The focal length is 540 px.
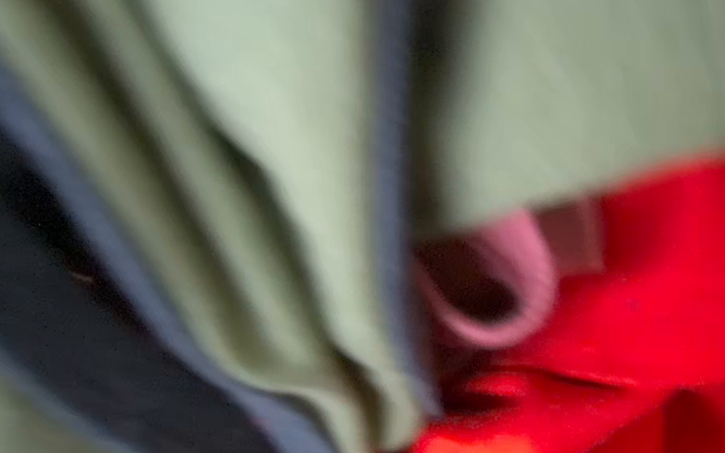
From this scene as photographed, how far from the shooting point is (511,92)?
0.174 ft

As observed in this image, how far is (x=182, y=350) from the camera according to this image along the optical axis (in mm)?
77

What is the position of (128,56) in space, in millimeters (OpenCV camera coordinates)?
(-22, -15, 63)

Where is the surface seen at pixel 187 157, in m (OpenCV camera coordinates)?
(-0.018, -0.006, 0.066)

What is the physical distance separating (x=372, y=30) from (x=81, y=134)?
0.106 feet

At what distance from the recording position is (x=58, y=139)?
64 mm

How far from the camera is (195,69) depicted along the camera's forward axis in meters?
0.06

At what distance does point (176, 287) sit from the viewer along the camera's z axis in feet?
0.23

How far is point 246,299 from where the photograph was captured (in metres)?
0.07

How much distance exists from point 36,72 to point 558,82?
0.05m

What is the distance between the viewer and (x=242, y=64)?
0.06 m

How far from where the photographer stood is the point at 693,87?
4.6 cm

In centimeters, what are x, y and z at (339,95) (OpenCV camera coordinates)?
(-0.1, -1.1, 5.4)

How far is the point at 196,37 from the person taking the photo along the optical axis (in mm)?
58

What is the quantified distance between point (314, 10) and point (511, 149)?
2.2 cm
